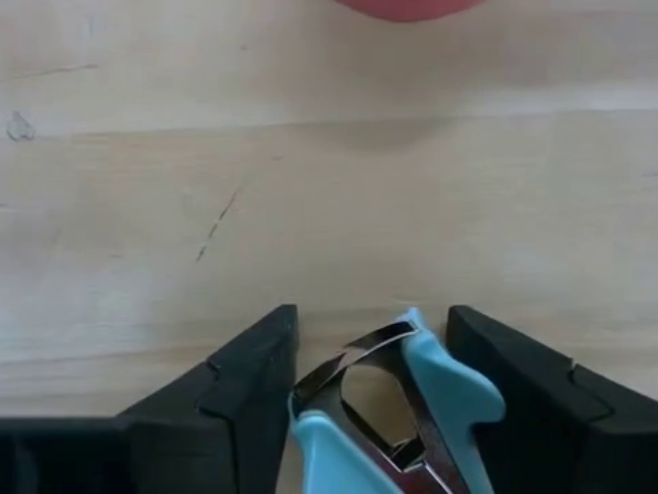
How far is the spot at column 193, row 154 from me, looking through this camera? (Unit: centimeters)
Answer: Close to 11 cm.
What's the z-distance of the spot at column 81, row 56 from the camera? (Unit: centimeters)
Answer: 11 cm from the camera.
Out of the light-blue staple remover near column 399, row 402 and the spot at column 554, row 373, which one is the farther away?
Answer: The light-blue staple remover near column 399, row 402, I'd say.
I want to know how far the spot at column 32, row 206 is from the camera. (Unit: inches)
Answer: It's about 4 in away.
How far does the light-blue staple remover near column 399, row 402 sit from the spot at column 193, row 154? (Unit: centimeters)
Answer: The distance is about 8 cm.
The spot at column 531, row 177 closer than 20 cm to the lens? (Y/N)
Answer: Y
